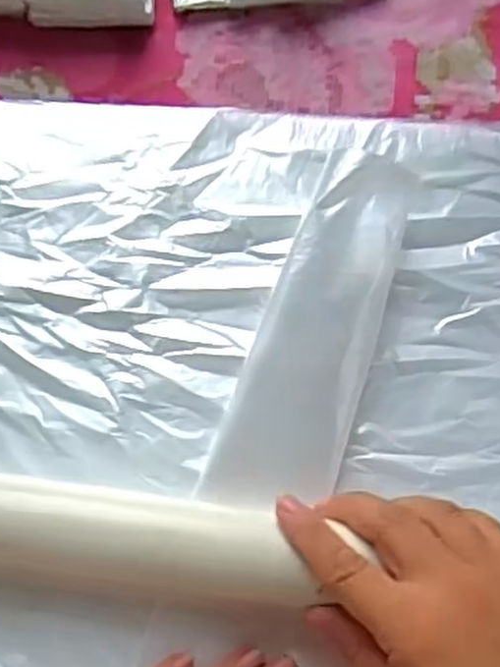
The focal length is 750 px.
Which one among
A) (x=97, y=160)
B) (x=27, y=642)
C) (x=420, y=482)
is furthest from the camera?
(x=97, y=160)

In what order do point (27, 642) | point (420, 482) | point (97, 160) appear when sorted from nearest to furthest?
point (27, 642) < point (420, 482) < point (97, 160)

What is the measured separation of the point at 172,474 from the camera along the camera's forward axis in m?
0.34

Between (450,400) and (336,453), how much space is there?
0.06m

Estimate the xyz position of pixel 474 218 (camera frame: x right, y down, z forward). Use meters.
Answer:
(0.106, -0.052, 0.389)

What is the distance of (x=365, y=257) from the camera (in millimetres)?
356

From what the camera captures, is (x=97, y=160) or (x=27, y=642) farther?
(x=97, y=160)

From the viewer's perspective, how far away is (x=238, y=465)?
345 millimetres

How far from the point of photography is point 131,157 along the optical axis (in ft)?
1.28

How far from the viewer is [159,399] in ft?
1.16

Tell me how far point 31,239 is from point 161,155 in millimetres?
77

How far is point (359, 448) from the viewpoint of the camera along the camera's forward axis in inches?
13.89

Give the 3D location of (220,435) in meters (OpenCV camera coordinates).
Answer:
(-0.014, 0.048, 0.346)

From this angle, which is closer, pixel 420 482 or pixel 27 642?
pixel 27 642

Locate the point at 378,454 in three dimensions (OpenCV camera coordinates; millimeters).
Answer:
(60, 58, 353)

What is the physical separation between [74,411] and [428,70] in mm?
250

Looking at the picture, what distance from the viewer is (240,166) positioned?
390 millimetres

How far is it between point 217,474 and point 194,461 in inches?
0.51

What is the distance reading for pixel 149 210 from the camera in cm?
38.2

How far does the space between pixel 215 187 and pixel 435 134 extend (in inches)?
4.36

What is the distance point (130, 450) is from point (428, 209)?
0.18m

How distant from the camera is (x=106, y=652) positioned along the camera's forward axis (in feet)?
1.04
